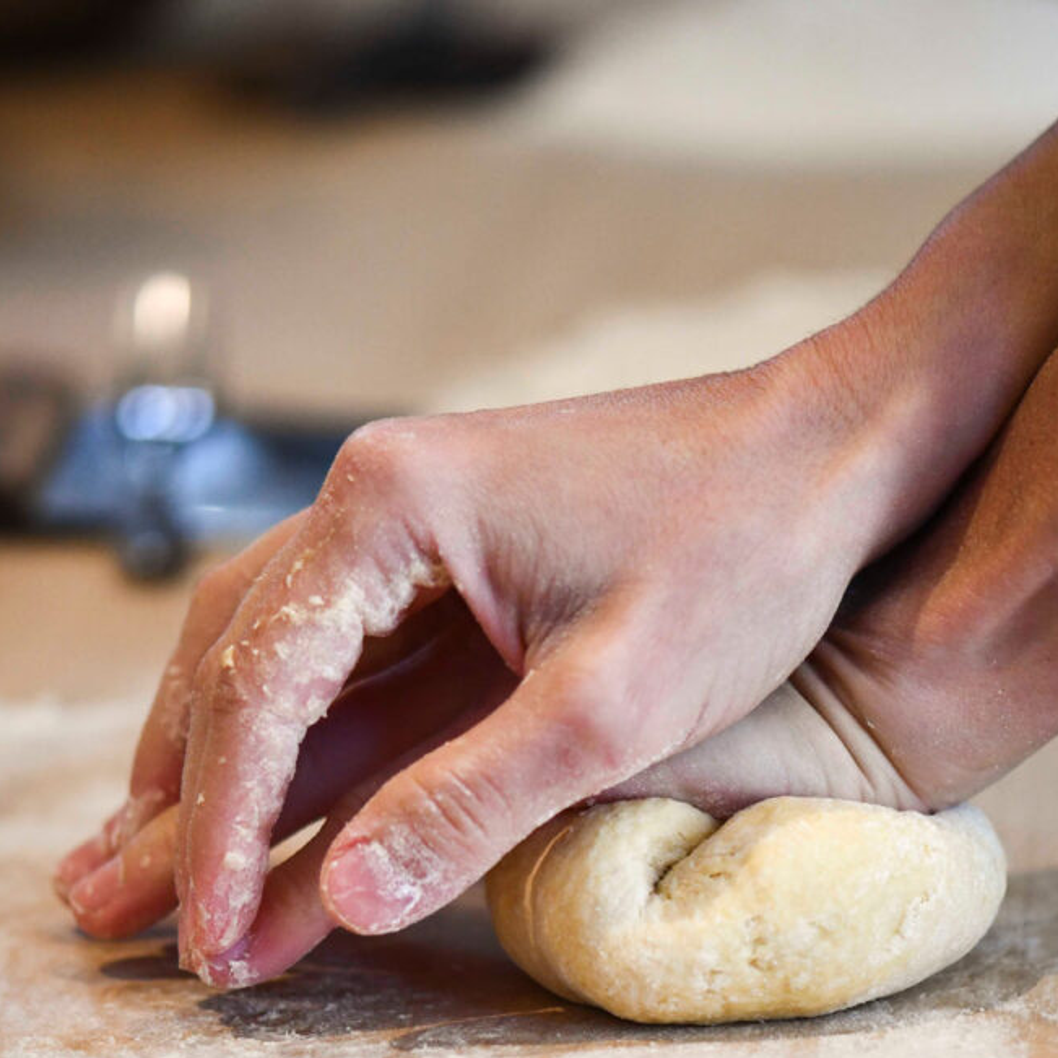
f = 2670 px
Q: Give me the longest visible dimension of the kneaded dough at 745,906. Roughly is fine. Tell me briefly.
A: Looks like 10 cm.
